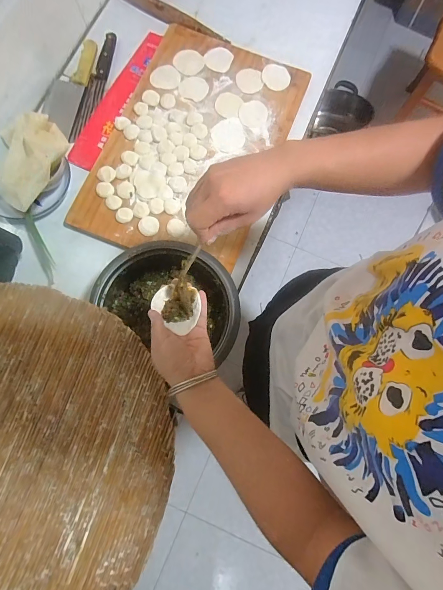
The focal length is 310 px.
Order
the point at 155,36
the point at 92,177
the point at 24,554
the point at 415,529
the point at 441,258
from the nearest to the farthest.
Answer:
the point at 415,529, the point at 441,258, the point at 24,554, the point at 92,177, the point at 155,36

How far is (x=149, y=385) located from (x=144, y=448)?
8.5 centimetres

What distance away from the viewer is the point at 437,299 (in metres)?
0.21

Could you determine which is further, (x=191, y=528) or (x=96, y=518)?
(x=191, y=528)

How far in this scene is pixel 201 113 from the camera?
727 mm

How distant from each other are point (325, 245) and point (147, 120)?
97.5 centimetres

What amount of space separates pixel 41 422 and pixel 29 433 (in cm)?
2.1

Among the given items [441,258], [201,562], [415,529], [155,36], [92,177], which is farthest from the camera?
[201,562]

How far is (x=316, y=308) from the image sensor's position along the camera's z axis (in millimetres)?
444

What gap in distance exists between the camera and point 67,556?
15.70 inches

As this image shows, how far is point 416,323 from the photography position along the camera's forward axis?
0.22 meters

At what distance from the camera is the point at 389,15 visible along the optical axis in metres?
1.71

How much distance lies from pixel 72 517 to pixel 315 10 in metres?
1.22

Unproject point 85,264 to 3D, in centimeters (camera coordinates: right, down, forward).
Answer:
(-28.9, -6.4, 66.7)

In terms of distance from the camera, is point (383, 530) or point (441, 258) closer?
point (383, 530)

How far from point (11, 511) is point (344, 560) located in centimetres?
42.2

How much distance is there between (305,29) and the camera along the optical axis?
32.70 inches

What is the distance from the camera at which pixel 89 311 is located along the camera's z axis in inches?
18.54

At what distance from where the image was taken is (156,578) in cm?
113.8

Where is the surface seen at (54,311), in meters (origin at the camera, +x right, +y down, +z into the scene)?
(-0.251, 0.026, 0.472)

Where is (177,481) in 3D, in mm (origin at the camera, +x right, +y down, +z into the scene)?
(-173, 743, 1220)

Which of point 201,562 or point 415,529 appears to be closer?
point 415,529

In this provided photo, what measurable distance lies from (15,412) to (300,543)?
403 millimetres
